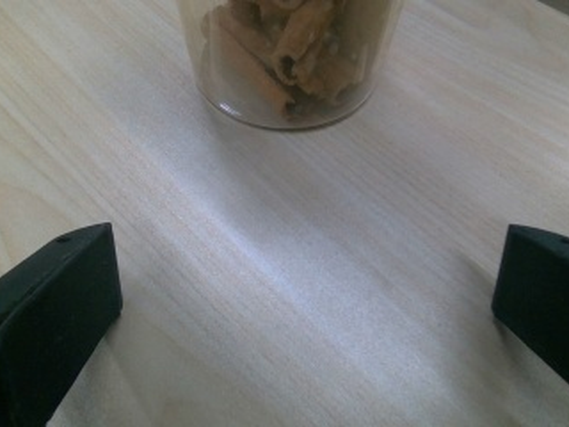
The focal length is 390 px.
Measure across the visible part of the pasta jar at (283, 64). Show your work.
Actual span ~ 5.6 cm
Opposite edges: (192, 64), (379, 64)
Span in pixels = 379 - 192 = 187 px
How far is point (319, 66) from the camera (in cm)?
10.2
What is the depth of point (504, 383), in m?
0.088
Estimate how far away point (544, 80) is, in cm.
13.1
